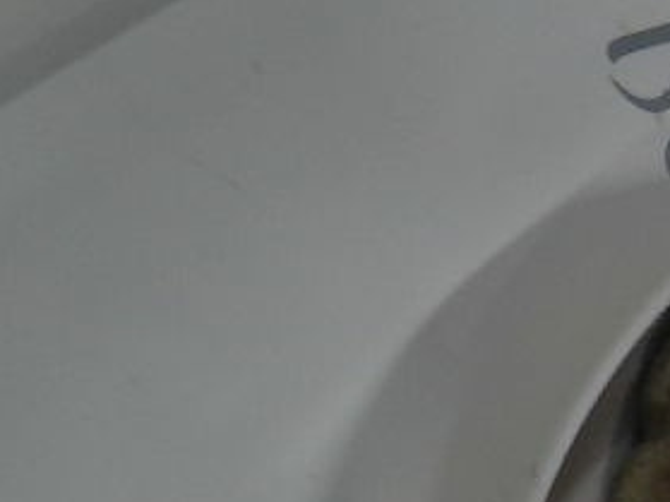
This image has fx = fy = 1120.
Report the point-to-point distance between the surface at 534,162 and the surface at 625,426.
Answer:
5.2 centimeters.
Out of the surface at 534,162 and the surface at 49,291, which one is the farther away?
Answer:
The surface at 534,162.
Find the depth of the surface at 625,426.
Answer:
20.3 centimeters.
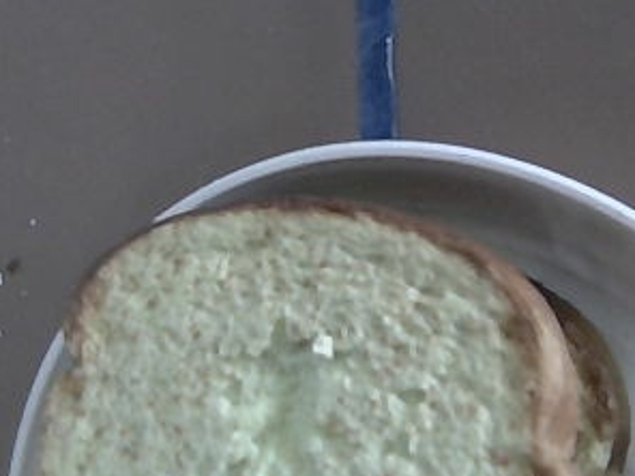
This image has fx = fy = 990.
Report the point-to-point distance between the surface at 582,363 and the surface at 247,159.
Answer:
9.8 centimeters.
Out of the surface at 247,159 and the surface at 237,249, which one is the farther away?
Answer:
The surface at 247,159.
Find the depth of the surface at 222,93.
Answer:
24.6 centimeters.
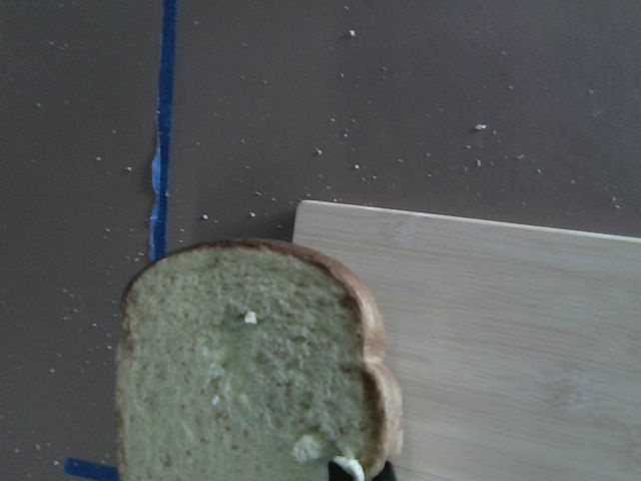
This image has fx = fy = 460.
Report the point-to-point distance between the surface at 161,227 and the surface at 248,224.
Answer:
5.2 centimeters.
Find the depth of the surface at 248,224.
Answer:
24.5 centimeters.
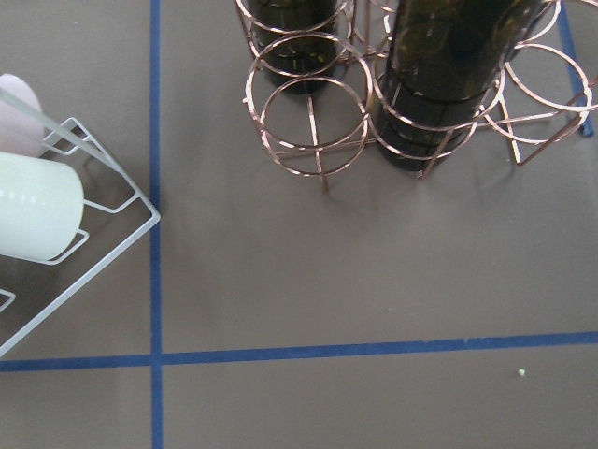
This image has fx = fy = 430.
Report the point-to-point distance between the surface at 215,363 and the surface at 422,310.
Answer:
18.6 centimeters.
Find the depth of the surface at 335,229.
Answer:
39.3 centimeters.
